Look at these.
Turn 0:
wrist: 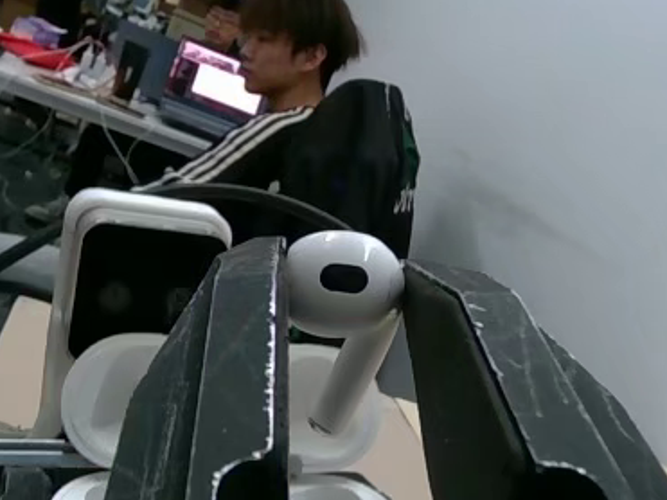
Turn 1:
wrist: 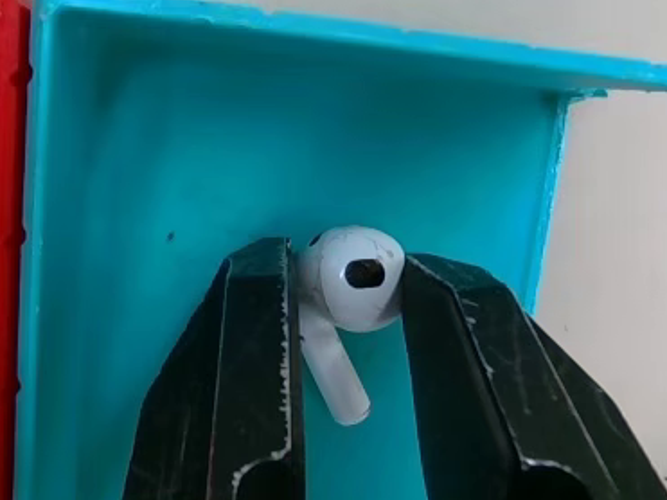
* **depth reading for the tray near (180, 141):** 10.4 cm
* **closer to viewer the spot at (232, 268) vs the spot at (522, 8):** the spot at (232, 268)
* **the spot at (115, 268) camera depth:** 10.3 cm
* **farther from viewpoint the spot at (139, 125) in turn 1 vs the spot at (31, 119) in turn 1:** the spot at (139, 125) in turn 1
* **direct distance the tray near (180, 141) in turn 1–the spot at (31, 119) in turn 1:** 2.9 cm
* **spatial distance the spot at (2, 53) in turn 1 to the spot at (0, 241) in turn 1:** 2.3 cm
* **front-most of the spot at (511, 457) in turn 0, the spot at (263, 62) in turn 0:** the spot at (511, 457) in turn 0
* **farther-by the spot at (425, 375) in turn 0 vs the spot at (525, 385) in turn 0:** 2.7 cm
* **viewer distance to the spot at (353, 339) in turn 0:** 11.9 cm
